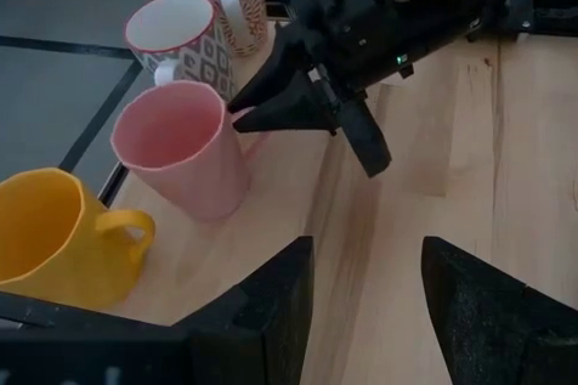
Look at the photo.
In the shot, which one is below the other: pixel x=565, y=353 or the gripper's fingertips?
Pixel x=565, y=353 appears below the gripper's fingertips in the shot.
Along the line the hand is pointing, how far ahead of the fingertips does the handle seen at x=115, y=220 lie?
I'd say 15.5 cm.
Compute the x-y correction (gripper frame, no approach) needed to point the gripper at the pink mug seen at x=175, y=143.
Move the gripper 15.4 cm to the left and 2.4 cm down.
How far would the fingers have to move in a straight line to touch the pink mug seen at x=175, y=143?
The gap is 28.6 cm.
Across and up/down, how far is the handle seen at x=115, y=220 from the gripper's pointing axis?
Aligning the claw with the handle seen at x=115, y=220 in gripper coordinates takes 16.9 cm to the left and 5.9 cm down.
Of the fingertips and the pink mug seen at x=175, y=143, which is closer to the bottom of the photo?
The fingertips are nearer the bottom of the photo than the pink mug seen at x=175, y=143.
